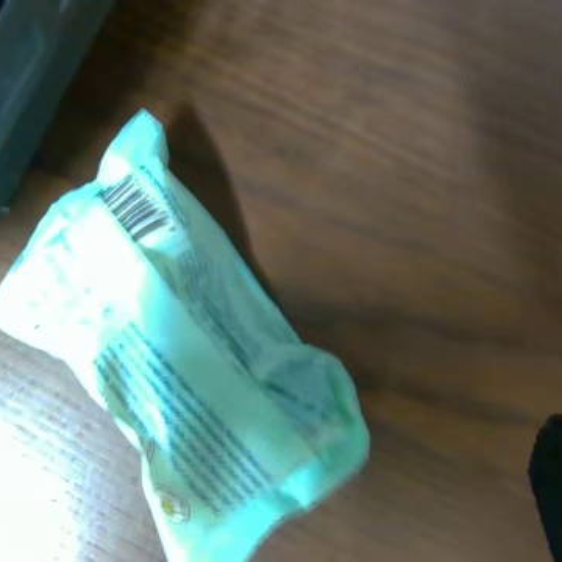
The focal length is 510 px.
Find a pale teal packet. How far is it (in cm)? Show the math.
Pixel: (128, 294)
Edges: (58, 202), (295, 514)
Size in the image = √((295 - 58)² + (514 - 202)²) = 392 px
Actual size ≈ 11.5 cm
Distance = focal length · actual size / size in the image = 510 · 11.5 / 392 = 15.0 cm
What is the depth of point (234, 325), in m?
0.152
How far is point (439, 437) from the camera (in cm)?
17.1
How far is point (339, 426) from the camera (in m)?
0.145
